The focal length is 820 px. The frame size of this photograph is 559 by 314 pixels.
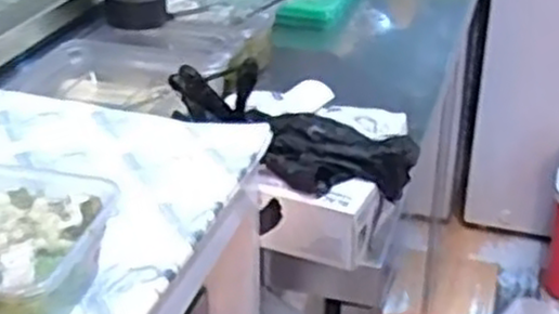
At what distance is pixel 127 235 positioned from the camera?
562 mm

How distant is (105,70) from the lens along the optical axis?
84.1cm

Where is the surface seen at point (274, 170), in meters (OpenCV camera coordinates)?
(-0.004, 0.011, 0.711)

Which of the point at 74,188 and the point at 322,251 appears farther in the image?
the point at 322,251

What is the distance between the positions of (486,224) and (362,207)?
1.342 metres

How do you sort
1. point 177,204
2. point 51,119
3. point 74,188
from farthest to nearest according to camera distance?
point 51,119 → point 177,204 → point 74,188

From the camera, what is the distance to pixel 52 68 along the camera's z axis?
33.12 inches

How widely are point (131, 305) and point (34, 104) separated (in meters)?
0.291

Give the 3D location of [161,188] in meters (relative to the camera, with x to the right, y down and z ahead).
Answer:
(-0.087, 0.023, 0.617)

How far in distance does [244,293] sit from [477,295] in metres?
1.147

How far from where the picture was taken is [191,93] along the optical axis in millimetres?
752

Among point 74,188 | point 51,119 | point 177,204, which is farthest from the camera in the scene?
point 51,119

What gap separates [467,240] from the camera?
6.296ft

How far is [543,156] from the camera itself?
191.9 centimetres

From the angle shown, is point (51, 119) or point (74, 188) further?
point (51, 119)

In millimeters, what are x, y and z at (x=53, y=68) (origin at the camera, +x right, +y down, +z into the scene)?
(-228, -90, 841)

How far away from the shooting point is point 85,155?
0.644 meters

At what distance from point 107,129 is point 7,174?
15.6 cm

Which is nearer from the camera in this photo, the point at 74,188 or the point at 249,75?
the point at 74,188

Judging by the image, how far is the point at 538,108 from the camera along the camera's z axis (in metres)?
1.877

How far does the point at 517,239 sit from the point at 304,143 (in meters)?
1.350

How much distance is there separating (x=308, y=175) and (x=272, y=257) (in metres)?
0.090

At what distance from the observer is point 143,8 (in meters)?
0.928
